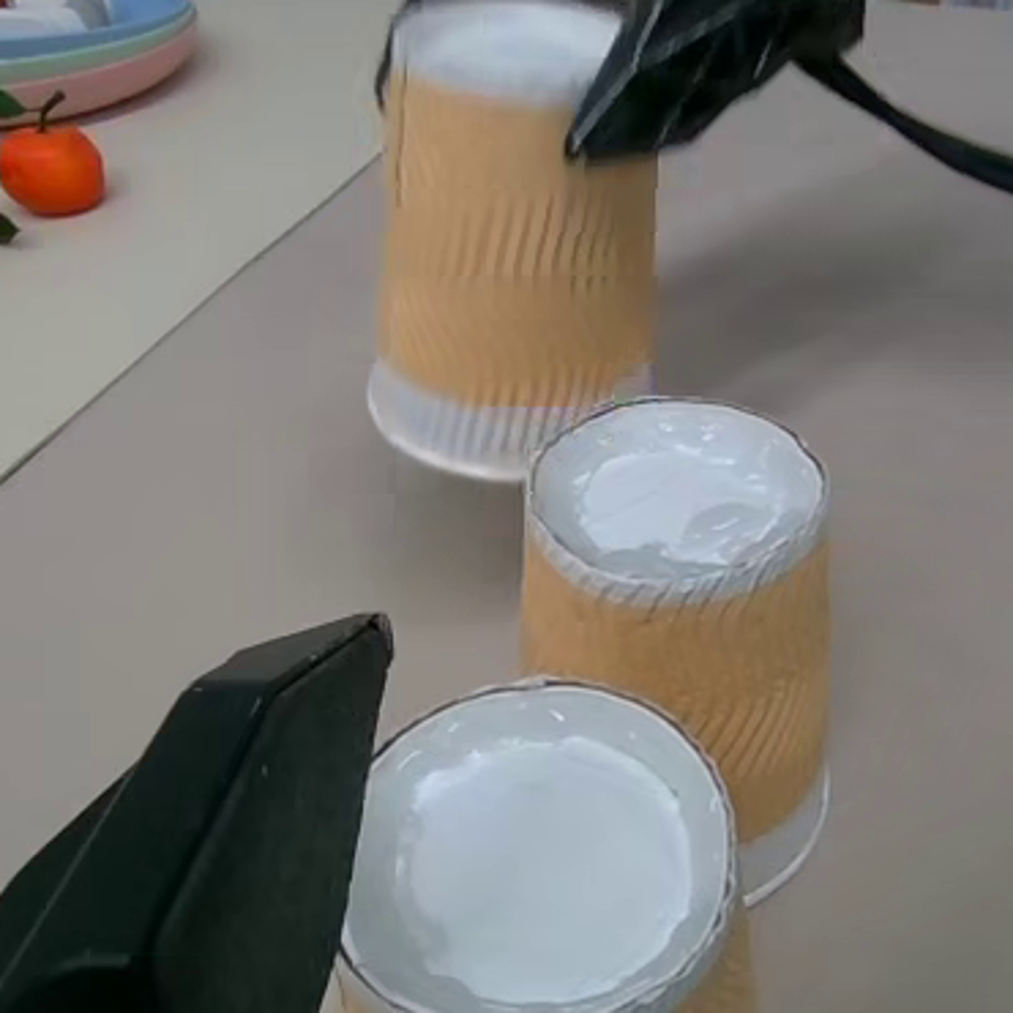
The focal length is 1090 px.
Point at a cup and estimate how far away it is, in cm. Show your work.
Location: (673, 511)
Opposite edges: (525, 651), (828, 651)
Span in the image = 828 - 525 = 303 px
Actual span ≈ 5.5 cm
Depth = focal length * actual span / span in the image = 1090 * 5.5 / 303 = 19.8 cm
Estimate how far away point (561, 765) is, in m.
0.146
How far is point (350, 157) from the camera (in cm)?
51.3
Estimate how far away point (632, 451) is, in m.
0.197
